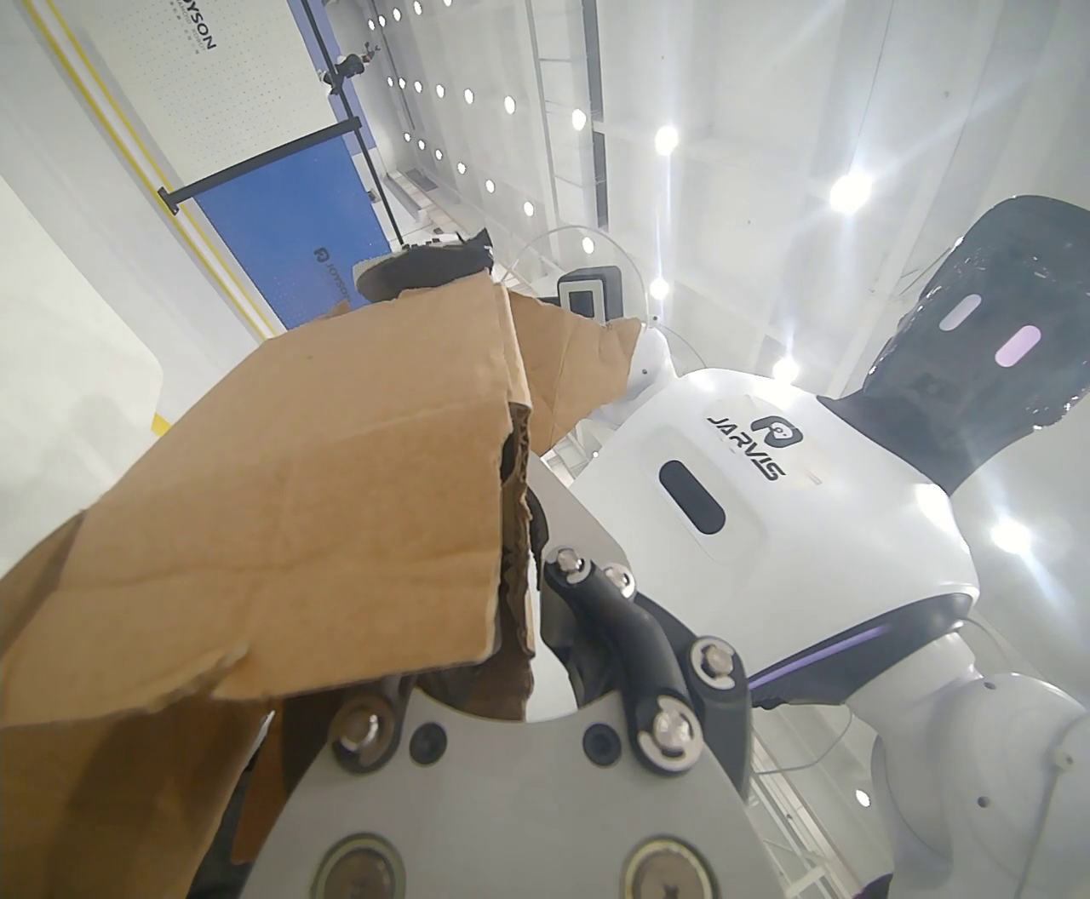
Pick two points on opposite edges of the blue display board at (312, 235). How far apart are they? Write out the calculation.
True size ≈ 87.8 cm
Opposite edges: (241, 267), (373, 209)
Apparent size = sqrt((373 - 241)^2 + (267 - 209)^2) = 144 px
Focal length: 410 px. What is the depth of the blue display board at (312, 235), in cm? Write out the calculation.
Depth = focal length * true size / apparent size = 410 * 87.8 / 144 = 250.0 cm
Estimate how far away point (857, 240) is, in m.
3.325
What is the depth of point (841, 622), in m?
0.248
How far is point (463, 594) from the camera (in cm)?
6.0
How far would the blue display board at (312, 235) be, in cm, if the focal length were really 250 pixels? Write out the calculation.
Depth = focal length * true size / apparent size = 250 * 87.8 / 144 = 152.4 cm
